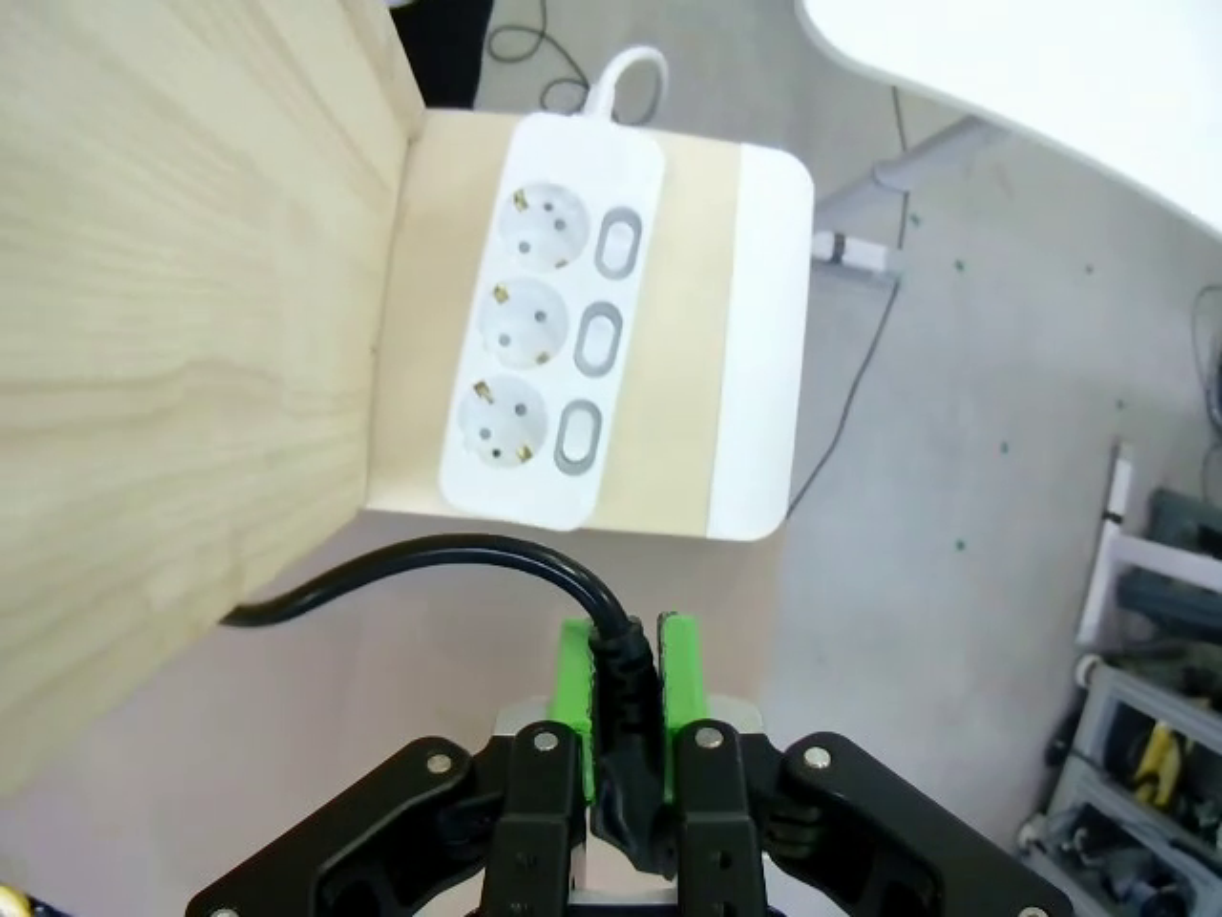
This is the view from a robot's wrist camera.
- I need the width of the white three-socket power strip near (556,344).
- 2.7in
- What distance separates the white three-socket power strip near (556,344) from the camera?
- 11.3in
